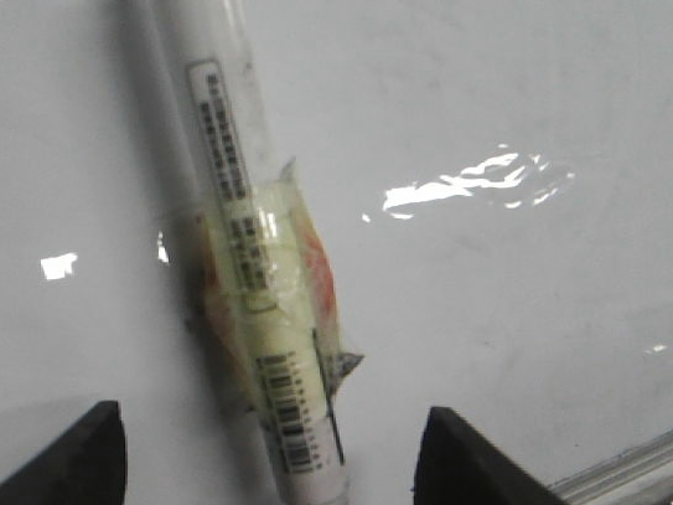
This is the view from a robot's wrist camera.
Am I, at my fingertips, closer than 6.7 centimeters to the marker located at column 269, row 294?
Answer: yes
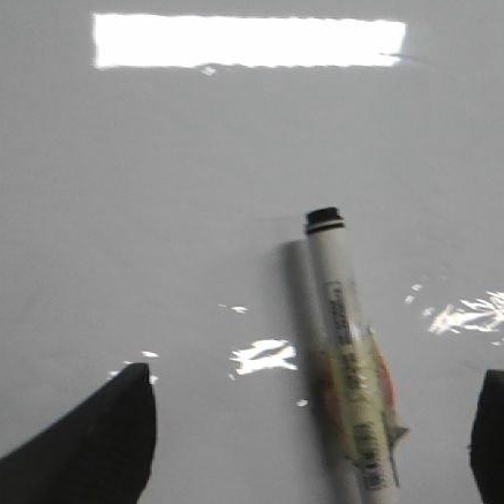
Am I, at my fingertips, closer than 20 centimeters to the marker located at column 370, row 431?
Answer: yes
